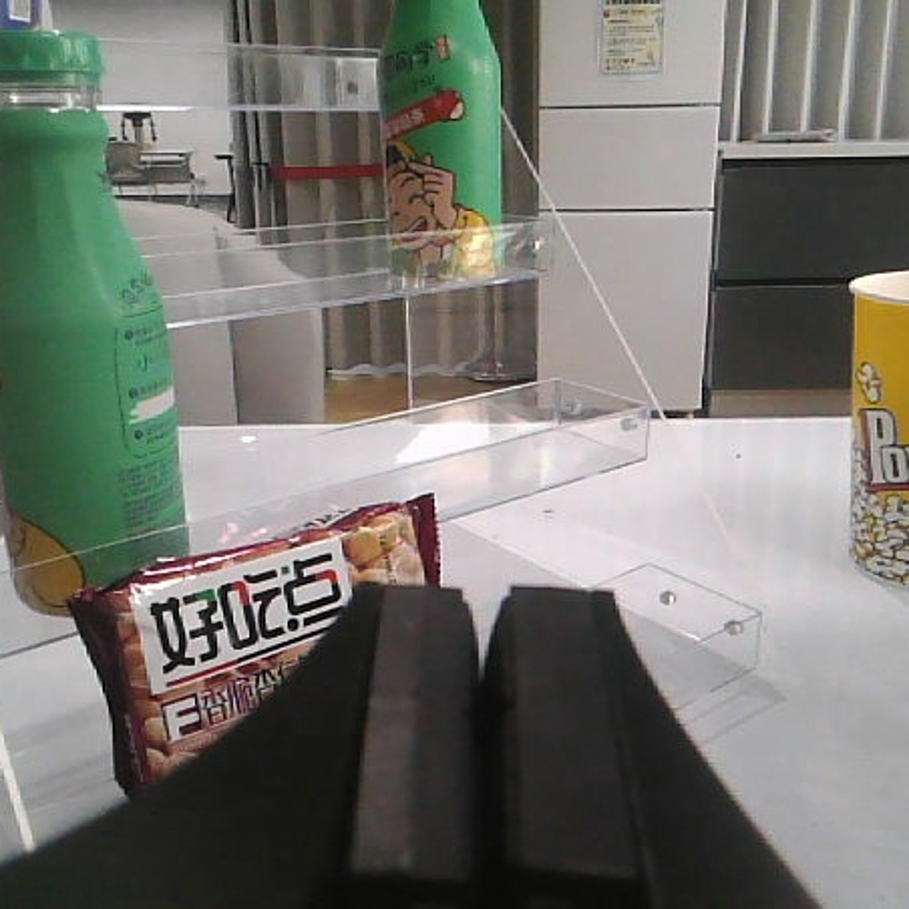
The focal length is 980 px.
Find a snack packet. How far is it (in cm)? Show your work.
Pixel: (192, 638)
Opposite edges: (105, 692), (437, 561)
Size in the image = √((437 − 105)² + (692 − 561)²) = 357 px
Actual size ≈ 14.1 cm
Distance = focal length × actual size / size in the image = 980 × 14.1 / 357 = 38.7 cm
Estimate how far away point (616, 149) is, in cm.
318.1
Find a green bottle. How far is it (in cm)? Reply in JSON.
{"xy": [67, 314], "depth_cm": 34.6}
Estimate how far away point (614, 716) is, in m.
0.087
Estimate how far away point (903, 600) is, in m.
0.562
